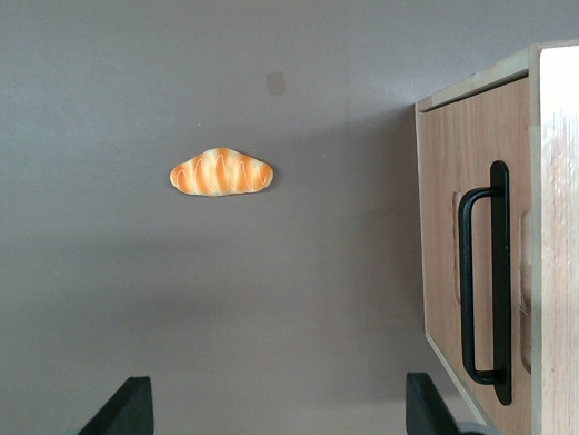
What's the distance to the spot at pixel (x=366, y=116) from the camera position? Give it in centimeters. 58.6
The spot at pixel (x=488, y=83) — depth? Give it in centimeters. 34.2
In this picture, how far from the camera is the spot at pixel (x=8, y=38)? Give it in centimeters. 59.4
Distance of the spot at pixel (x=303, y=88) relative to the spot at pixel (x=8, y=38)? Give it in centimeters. 40.0
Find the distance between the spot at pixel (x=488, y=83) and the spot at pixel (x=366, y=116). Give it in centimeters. 25.2
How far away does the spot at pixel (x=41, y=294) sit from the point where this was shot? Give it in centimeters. 64.4
